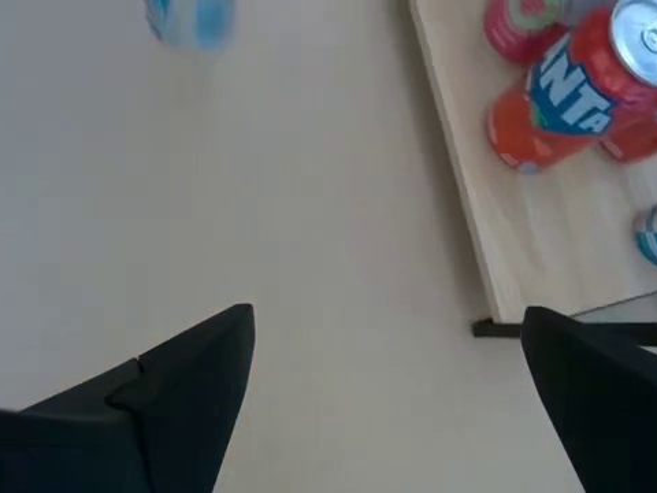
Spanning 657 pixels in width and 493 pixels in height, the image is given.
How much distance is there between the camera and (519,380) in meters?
0.286

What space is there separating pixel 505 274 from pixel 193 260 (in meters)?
0.213

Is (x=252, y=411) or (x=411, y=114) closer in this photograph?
(x=252, y=411)

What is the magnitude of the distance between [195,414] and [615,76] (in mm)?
251

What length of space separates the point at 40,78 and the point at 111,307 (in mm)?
170

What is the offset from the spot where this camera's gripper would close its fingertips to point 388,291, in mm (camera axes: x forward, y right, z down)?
(186, 24, 11)

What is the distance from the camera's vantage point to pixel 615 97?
22.6 centimetres

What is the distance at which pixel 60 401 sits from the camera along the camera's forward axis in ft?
0.205

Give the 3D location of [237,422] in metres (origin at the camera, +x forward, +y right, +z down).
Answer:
(0.258, -0.052, 0.102)

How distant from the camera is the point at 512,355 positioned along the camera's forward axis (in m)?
0.291

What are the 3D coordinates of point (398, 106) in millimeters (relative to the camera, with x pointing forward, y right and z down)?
(346, 56, -110)

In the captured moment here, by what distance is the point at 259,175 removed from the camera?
1.013 ft

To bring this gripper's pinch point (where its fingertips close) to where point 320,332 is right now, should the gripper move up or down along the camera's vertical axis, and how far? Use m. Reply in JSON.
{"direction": "down", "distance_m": 0.035}

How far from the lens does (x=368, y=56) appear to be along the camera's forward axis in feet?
1.172

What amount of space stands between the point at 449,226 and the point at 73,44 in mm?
299

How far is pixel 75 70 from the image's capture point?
0.316 metres

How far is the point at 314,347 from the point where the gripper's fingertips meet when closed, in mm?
176

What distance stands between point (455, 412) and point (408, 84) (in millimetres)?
250

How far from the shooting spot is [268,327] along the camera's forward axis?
0.277 metres

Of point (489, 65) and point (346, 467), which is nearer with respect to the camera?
point (346, 467)

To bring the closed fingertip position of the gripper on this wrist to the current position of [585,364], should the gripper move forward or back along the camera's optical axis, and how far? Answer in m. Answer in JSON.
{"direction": "back", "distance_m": 0.027}

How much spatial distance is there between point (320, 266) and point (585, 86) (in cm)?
18.6

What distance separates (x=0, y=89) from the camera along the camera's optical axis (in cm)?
30.4

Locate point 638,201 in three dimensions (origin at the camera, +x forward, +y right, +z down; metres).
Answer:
(0.345, 0.252, -0.036)
